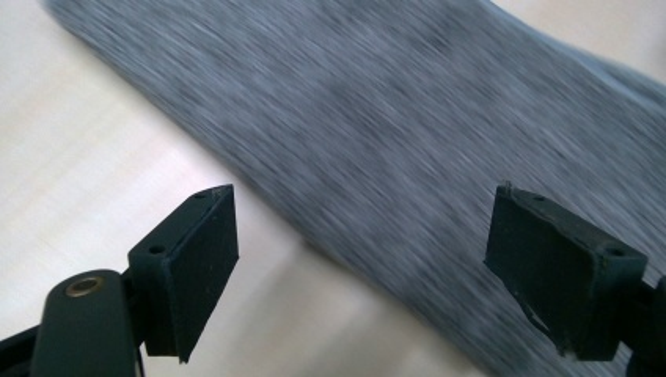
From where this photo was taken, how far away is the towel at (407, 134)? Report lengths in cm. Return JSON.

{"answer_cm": 13.8}

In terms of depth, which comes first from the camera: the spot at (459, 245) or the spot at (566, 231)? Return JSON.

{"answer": "spot at (566, 231)"}

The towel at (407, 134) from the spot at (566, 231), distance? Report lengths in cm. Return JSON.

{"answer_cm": 7.6}

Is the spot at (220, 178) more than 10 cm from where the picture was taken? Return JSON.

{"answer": true}

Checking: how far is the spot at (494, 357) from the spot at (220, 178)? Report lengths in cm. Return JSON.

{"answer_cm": 11.9}

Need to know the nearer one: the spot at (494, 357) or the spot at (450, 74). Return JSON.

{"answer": "spot at (494, 357)"}

